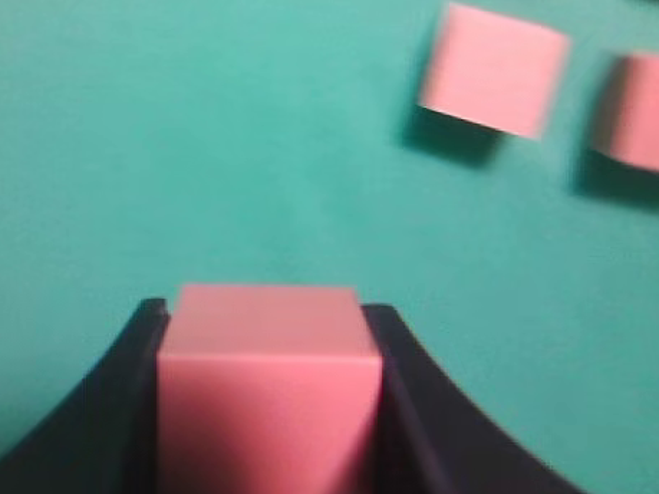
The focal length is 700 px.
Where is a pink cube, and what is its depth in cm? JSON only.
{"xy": [497, 63], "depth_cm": 20.0}
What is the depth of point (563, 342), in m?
0.240
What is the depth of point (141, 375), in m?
0.090
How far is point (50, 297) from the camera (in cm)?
27.5
